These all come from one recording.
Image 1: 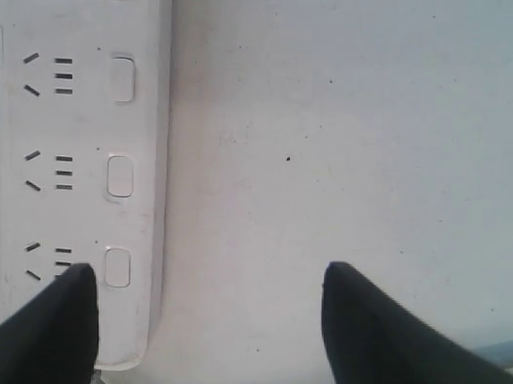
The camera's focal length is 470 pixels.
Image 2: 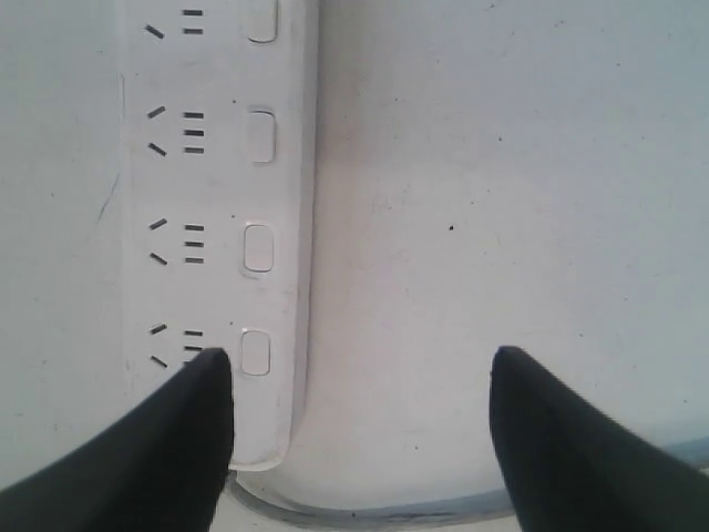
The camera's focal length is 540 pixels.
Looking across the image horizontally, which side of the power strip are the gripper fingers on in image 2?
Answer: Right
